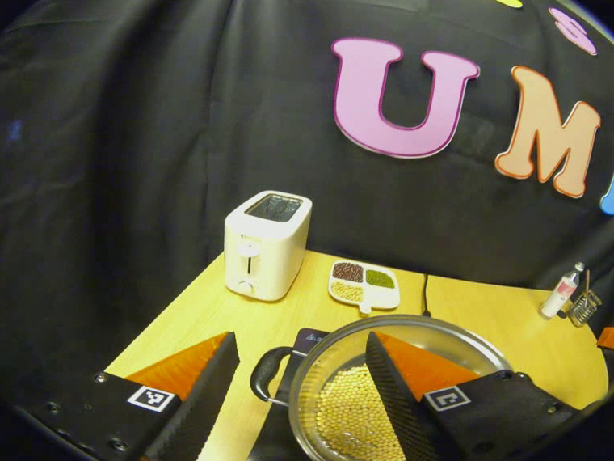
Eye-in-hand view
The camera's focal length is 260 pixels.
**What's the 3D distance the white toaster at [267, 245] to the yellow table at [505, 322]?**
Around 21.7 in, point to point.

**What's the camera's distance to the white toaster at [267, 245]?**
I'd say 15.1 in.

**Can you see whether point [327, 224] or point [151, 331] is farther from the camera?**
Probably point [327, 224].

